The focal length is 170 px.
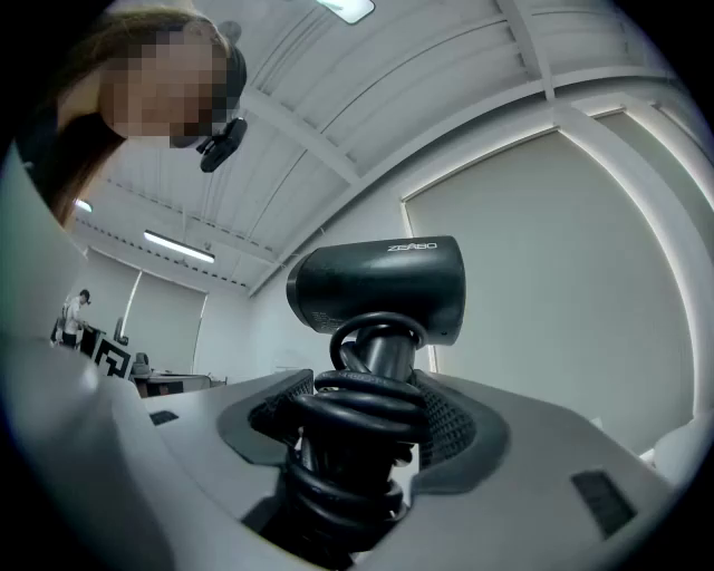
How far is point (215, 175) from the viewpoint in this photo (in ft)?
4.834

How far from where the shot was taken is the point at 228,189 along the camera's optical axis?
5.510ft

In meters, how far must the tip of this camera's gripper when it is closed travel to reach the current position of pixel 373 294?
0.050

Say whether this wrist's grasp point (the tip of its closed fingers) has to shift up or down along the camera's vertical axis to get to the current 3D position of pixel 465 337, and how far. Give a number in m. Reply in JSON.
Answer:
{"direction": "down", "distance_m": 0.223}

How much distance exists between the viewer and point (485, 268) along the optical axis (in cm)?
81.5

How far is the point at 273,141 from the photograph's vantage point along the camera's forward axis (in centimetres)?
127.8

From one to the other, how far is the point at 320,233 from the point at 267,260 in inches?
52.49

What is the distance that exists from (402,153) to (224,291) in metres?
5.206

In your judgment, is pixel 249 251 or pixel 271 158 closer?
pixel 271 158

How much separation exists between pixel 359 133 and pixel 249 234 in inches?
89.56

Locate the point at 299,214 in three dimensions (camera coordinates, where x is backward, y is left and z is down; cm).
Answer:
(-219.6, 82.8, -99.9)

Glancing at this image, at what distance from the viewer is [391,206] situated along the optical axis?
1.405 meters

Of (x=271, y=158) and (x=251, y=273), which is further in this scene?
(x=251, y=273)

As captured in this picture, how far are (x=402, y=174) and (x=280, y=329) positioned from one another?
8.073 feet

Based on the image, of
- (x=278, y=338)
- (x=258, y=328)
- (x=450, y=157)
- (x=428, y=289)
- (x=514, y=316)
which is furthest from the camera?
(x=258, y=328)

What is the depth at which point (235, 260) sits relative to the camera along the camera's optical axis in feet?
10.309

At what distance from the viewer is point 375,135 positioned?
1.306 meters

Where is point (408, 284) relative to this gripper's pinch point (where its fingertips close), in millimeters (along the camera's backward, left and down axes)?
(-2, -40, -53)

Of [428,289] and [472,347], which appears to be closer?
[428,289]

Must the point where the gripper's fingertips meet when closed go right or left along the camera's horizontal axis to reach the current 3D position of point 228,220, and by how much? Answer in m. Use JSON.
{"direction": "left", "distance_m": 2.036}

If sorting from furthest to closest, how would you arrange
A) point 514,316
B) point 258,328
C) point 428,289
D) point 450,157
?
point 258,328 > point 450,157 > point 514,316 > point 428,289

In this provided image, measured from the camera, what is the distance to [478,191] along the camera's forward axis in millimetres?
944

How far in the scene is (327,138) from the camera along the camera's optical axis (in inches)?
52.47

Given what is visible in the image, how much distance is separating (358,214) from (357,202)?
8.70 inches

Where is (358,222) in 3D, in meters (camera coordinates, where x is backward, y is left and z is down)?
(-1.676, -0.002, -0.652)

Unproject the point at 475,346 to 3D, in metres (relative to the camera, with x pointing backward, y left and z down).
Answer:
(-0.737, -0.603, 0.313)

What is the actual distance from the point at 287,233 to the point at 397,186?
187.8 cm
